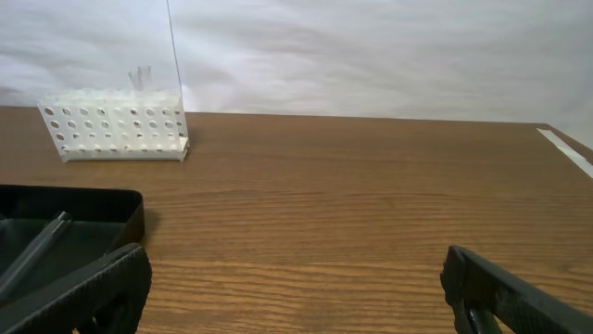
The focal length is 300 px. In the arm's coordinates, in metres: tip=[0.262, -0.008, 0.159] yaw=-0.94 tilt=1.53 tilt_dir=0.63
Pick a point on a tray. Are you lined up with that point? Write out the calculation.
Tray: at (93, 206)
Where the gripper would land if lowered straight down: below the image
Error right in the image ≈ -0.223 m
Error up in the image ≈ 0.193 m
Image right, in the arm's axes = (cos(yaw), sin(yaw)) = (cos(-0.94), sin(-0.94)) = (0.590, -0.808)
Image up, in the arm's axes = (-sin(yaw), cos(yaw)) = (0.808, 0.590)
Move = error right × image right + error up × image up = -0.223 × (0.590, -0.808) + 0.193 × (0.808, 0.590) = (0.024, 0.294) m
Target = tip + move = (0.262, -0.008) + (0.024, 0.294) = (0.286, 0.286) m
Length of the move = √(0.024² + 0.294²) = 0.295 m
Lined up (within 0.02 m)? 0.295 ≥ 0.02, so no
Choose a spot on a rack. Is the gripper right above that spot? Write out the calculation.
Rack: at (117, 125)
Where the gripper would land if lowered straight down: below the image
Error right in the image ≈ -0.259 m
Error up in the image ≈ 0.329 m
Image right, in the arm's axes = (cos(yaw), sin(yaw)) = (cos(-0.94), sin(-0.94)) = (0.590, -0.808)
Image up, in the arm's axes = (-sin(yaw), cos(yaw)) = (0.808, 0.590)
Move = error right × image right + error up × image up = -0.259 × (0.590, -0.808) + 0.329 × (0.808, 0.590) = (0.113, 0.403) m
Target = tip + move = (0.262, -0.008) + (0.113, 0.403) = (0.375, 0.395) m
Length of the move = √(0.113² + 0.403²) = 0.419 m
Lined up (within 0.02 m)? 0.419 ≥ 0.02, so no
